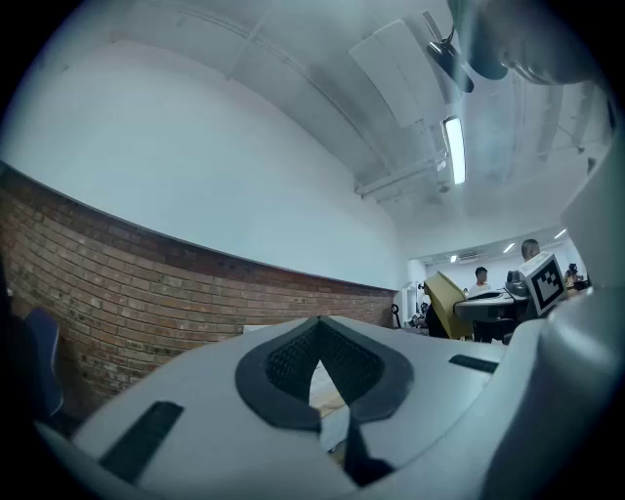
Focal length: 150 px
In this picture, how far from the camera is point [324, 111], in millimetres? 1408 millimetres
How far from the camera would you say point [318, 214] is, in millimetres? 1466 millimetres
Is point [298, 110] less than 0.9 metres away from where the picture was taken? No
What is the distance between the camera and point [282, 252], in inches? 42.7 inches
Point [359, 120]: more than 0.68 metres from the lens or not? Yes
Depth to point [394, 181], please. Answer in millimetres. 1904 millimetres
